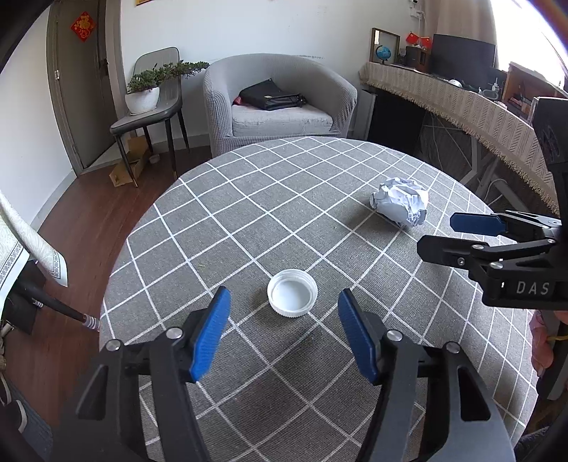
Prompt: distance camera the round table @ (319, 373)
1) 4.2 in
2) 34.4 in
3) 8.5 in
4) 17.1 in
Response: 1

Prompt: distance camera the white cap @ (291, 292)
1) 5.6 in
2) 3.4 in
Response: 1

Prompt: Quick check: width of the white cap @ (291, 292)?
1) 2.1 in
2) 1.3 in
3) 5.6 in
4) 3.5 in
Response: 2

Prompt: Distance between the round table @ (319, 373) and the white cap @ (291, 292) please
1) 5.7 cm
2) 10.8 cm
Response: 1

